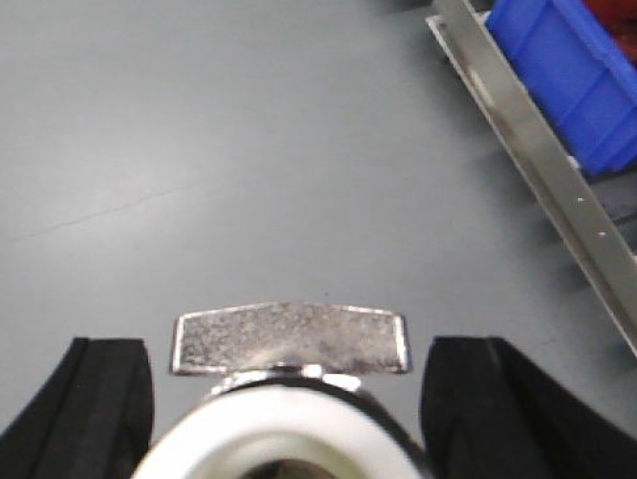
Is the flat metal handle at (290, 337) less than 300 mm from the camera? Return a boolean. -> True
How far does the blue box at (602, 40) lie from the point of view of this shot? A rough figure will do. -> Roughly 1138 mm.
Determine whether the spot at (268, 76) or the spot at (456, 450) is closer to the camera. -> The closer one is the spot at (456, 450).
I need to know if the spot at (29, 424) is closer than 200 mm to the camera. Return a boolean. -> True
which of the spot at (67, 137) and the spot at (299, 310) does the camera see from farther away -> Farther: the spot at (67, 137)
